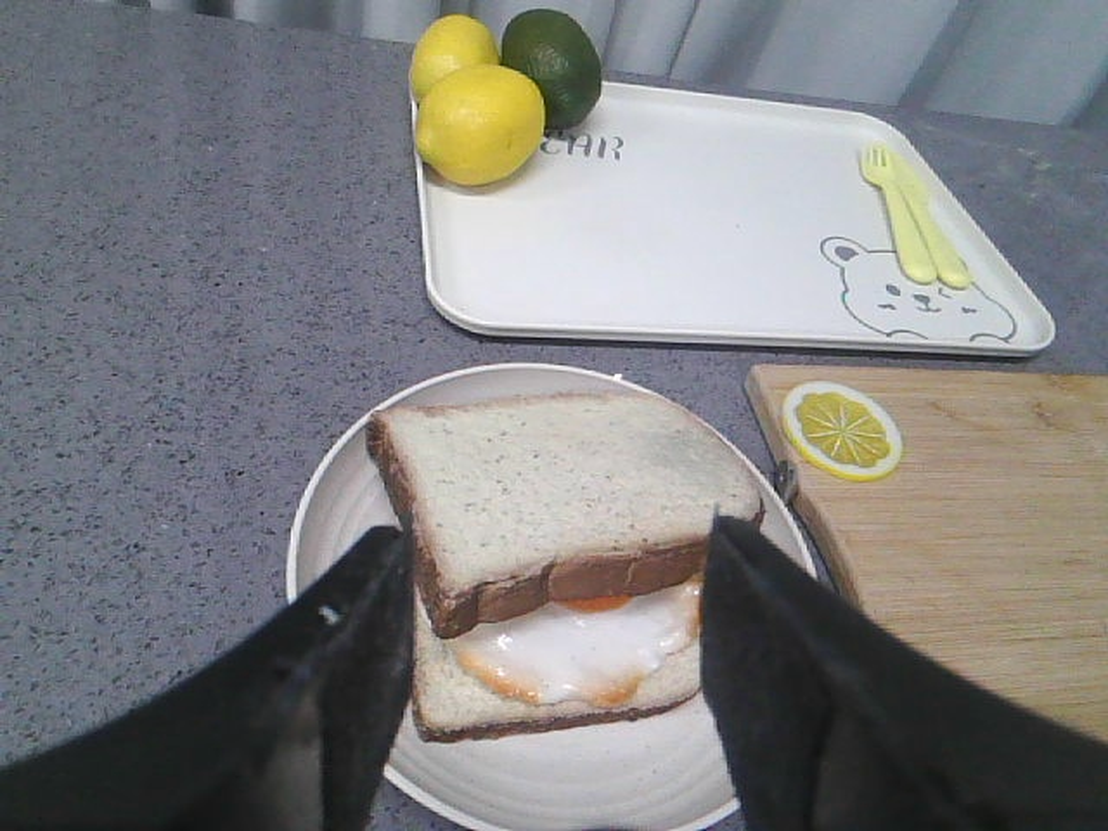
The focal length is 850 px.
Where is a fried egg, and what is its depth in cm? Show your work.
Pixel: (582, 650)
Edges: (573, 600), (590, 703)
Apparent size = sqrt((590 - 573)^2 + (703 - 600)^2) = 104 px
Actual size: about 3.5 cm
Depth = focal length * actual size / apparent size = 850 * 3.5 / 104 = 28.6 cm
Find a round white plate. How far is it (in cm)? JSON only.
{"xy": [651, 771], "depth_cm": 29.3}
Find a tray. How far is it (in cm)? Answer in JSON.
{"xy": [695, 217], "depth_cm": 54.3}
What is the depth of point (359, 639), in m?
0.089
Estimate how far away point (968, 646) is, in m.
0.339
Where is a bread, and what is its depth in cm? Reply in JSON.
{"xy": [537, 501], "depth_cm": 30.5}
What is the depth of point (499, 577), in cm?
27.3
